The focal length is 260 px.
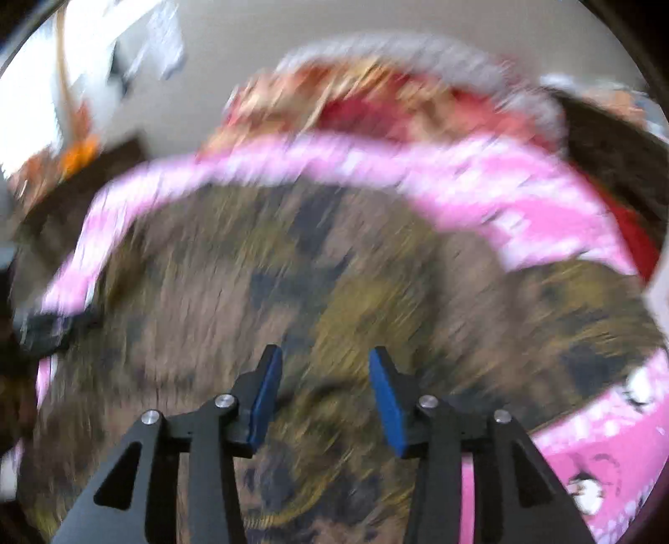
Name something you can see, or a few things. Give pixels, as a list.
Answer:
- grey patterned pillow [418, 55]

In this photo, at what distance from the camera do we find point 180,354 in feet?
0.60

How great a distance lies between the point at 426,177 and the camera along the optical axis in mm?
307

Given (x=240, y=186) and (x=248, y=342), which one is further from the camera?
(x=240, y=186)

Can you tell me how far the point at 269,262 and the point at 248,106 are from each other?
23.29 inches

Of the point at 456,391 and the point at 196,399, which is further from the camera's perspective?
the point at 196,399

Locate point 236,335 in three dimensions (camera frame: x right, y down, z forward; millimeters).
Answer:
(-66, 38, 185)

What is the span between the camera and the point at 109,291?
0.23 metres

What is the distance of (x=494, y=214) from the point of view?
8.81 inches

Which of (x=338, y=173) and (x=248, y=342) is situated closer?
(x=248, y=342)

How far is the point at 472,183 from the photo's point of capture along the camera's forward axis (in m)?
0.27

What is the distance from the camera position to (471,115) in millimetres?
549

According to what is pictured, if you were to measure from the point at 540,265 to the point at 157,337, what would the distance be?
1.179 ft

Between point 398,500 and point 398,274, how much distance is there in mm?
154

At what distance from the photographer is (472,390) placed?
0.370ft

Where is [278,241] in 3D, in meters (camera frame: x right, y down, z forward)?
(-0.041, -0.041, 0.233)

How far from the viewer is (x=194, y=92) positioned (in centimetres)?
98.9

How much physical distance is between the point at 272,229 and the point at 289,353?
0.13 meters
